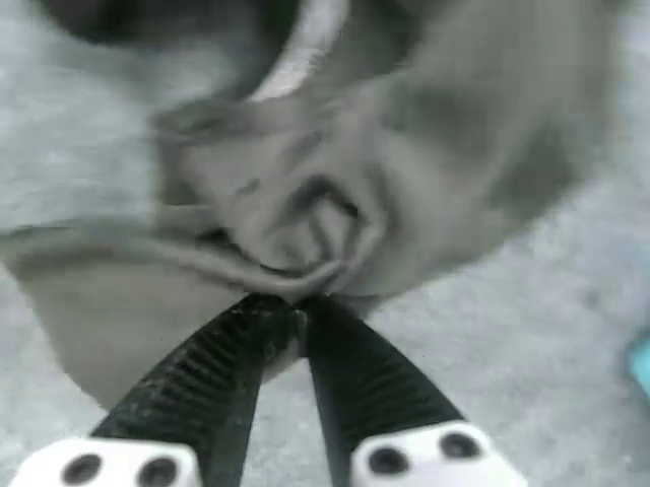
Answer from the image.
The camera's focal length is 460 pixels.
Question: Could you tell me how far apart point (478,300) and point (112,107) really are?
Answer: 11.6cm

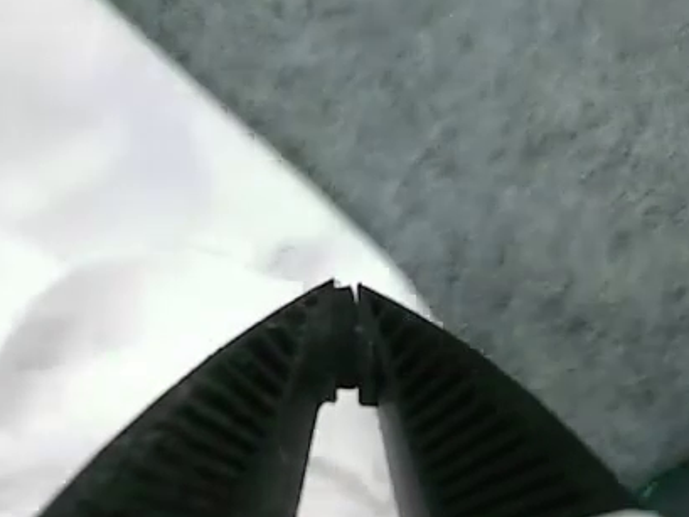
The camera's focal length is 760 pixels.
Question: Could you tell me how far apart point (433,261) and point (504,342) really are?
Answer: 2.6cm

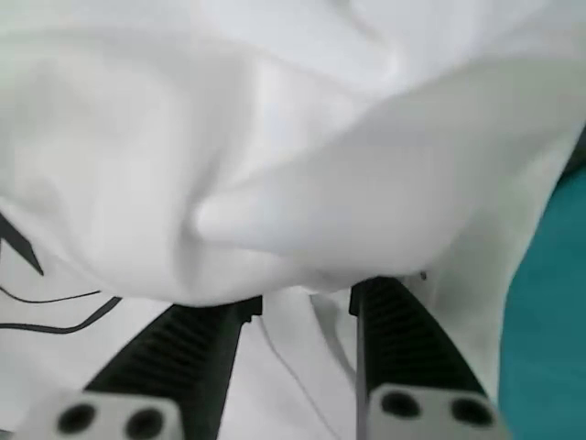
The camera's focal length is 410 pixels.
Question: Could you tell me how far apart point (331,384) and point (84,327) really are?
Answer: 9.4cm

